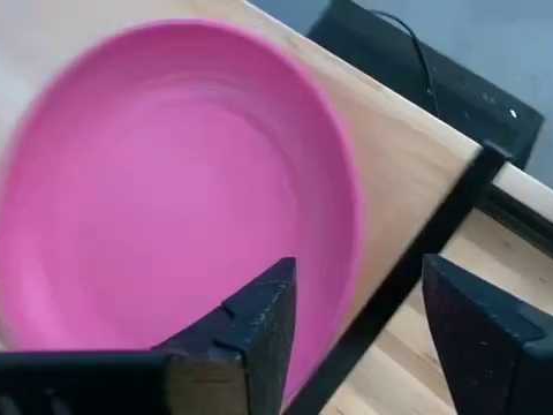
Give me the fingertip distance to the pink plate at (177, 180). About 0.128m.
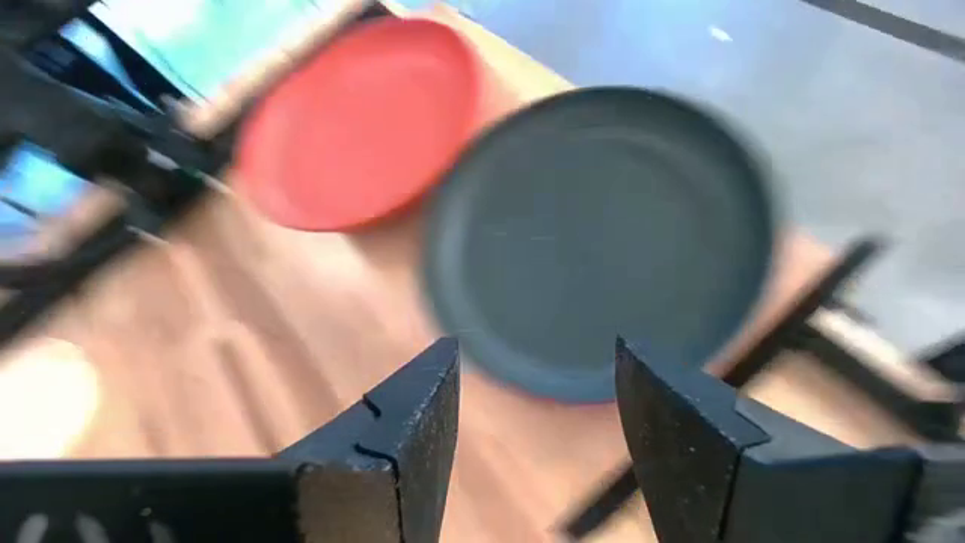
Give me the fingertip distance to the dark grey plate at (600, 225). About 0.190m.
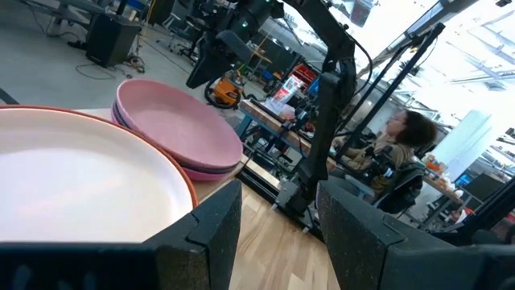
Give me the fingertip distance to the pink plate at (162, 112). About 0.368m.
